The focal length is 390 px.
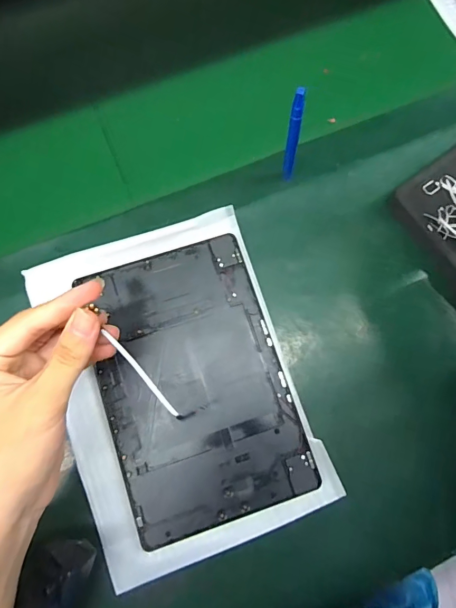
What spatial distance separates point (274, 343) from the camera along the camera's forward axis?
354 mm

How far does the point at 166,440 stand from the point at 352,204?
0.287 metres

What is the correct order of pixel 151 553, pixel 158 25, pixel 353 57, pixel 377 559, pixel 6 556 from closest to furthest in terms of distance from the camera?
pixel 6 556, pixel 151 553, pixel 377 559, pixel 353 57, pixel 158 25

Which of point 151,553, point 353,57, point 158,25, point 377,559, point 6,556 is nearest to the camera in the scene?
point 6,556

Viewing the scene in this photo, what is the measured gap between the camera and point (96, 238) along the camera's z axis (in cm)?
38.5

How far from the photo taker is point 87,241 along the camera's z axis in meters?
0.383

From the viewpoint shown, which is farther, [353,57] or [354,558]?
[353,57]

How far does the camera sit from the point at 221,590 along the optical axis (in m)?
0.354

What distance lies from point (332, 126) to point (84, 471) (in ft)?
1.326

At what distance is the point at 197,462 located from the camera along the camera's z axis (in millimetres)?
336

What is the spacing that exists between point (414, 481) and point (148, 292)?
29.9 centimetres

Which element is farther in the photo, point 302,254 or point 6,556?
point 302,254

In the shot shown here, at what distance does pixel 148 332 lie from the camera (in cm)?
35.5

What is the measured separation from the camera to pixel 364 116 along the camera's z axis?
414mm

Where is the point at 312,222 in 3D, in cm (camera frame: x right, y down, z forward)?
(8.5, -8.2, 39.6)

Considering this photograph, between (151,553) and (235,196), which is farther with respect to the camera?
(235,196)

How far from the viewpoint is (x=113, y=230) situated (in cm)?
38.7

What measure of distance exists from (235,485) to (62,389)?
179 millimetres

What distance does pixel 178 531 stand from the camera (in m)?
0.322

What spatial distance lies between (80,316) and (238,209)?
0.211 m

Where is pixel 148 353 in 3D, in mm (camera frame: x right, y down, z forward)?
(-71, 44, 351)

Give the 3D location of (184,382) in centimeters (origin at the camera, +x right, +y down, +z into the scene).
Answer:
(-3.8, 6.9, 34.9)

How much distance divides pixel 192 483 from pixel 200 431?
42 millimetres
